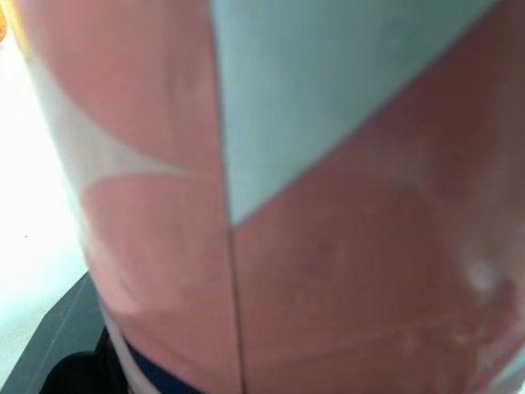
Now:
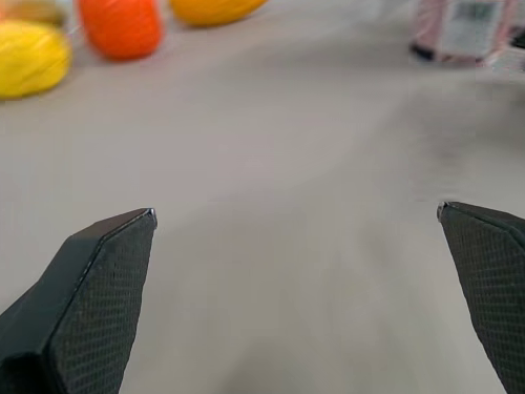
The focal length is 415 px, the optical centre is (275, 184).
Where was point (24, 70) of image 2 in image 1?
out of view
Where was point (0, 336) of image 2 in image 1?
on the gripper
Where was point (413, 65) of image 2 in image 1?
hidden
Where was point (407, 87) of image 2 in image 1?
hidden
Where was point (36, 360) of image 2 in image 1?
on the gripper
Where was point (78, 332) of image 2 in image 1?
on the gripper
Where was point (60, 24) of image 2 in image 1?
out of view
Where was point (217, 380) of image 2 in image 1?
out of view
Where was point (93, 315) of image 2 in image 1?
on the gripper
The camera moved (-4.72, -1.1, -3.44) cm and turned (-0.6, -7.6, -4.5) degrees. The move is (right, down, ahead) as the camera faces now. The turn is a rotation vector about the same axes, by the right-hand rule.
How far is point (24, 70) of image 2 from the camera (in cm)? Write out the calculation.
Same point in image 1: out of view, so can't triangulate
Depth by eye ≈ 28.7 cm
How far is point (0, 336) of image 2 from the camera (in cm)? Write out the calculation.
Same point in image 1: it moves with the camera, so can't triangulate
Depth by eye ≈ 5.8 cm
